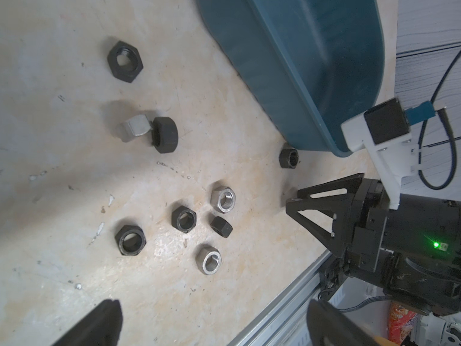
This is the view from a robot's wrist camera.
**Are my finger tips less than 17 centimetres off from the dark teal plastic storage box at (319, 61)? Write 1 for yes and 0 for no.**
0

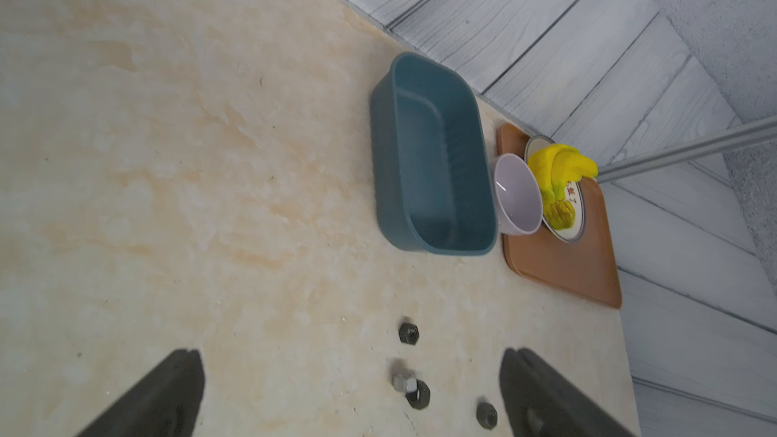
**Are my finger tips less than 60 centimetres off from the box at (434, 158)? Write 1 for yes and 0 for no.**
1

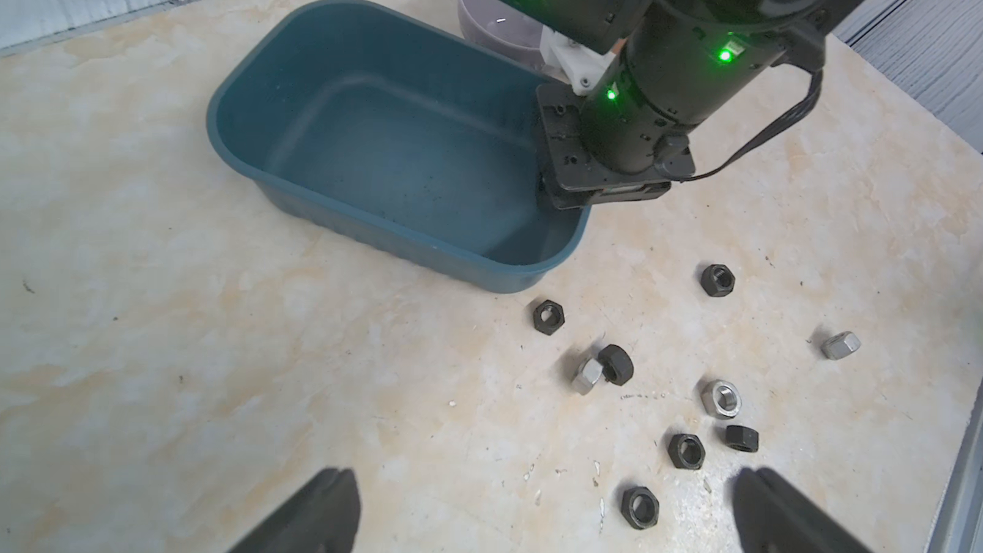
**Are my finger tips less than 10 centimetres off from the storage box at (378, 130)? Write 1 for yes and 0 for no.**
0

